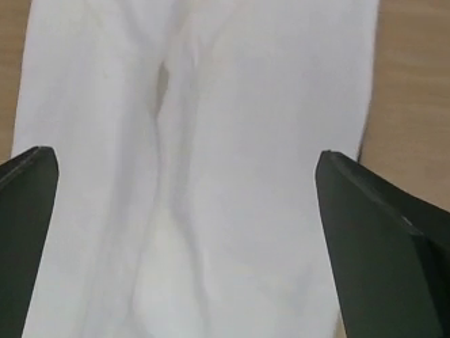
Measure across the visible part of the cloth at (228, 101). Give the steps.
Real size ≈ 21.7 cm
Endpoints: (23, 78), (365, 117)
Size in pixels = √((365 − 23)² + (117 − 78)²) = 344 px
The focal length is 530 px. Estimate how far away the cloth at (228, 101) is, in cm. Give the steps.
Depth = focal length × real size ÷ size in pixels = 530 × 21.7 ÷ 344 = 33.4 cm
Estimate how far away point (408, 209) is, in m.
0.099
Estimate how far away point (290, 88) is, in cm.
33.0
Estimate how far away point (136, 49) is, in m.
0.340
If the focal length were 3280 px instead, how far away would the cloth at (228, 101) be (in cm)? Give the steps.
Depth = focal length × real size ÷ size in pixels = 3280 × 21.7 ÷ 344 = 206.9 cm
